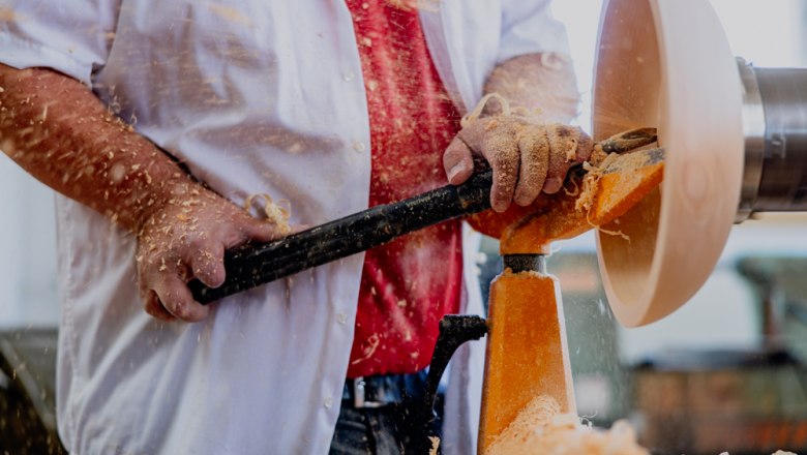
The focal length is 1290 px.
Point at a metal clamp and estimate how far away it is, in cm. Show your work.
Position in the image: (751, 141)
Opposite edges: (745, 219), (751, 66)
Size in pixels = sqrt((751 - 745)^2 + (219 - 66)^2) = 153 px
Actual size ≈ 13.4 cm
Distance = focal length * actual size / size in pixels = 1290 * 13.4 / 153 = 113.0 cm
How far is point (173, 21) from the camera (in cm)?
140.5
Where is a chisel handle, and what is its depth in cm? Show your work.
Position in the image: (346, 236)
Opposite edges: (190, 290), (490, 184)
Size in pixels = sqrt((490 - 190)^2 + (290 - 184)^2) = 318 px
Actual size ≈ 32.3 cm
Distance = focal length * actual size / size in pixels = 1290 * 32.3 / 318 = 131.0 cm
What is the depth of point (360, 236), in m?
1.302
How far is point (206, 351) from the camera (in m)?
1.416
